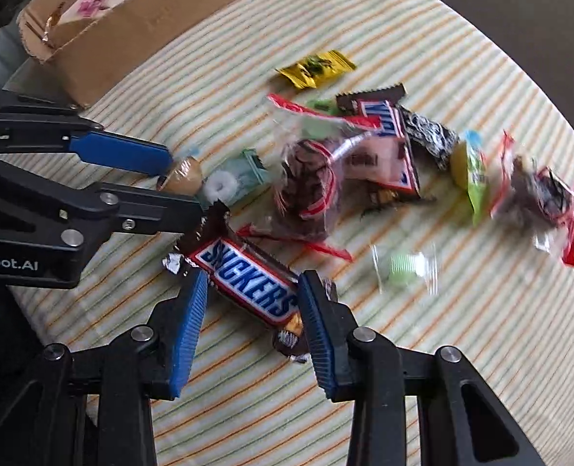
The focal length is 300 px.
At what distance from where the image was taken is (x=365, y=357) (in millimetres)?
73

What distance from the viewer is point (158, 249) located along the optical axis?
0.491 ft

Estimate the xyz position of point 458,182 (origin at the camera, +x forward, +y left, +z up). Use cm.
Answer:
(14.2, -9.4, 2.4)

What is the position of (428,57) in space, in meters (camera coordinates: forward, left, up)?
(0.165, -0.104, 0.117)

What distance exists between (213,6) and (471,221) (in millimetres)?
231

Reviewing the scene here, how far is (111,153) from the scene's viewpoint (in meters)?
0.132

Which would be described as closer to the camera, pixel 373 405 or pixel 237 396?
pixel 373 405

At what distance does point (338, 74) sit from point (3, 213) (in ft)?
0.585

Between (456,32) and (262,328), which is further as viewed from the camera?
(456,32)

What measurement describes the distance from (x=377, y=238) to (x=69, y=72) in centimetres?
21.1

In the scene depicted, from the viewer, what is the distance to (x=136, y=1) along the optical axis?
0.123 metres

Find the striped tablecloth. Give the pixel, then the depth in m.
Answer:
[295,445], 0.127 m

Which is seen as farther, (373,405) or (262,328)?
(262,328)

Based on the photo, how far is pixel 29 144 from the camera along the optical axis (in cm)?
9.8

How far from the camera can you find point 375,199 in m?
0.134

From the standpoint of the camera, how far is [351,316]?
3.68 inches

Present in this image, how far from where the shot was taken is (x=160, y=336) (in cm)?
7.5

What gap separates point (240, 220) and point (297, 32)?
5.43 inches
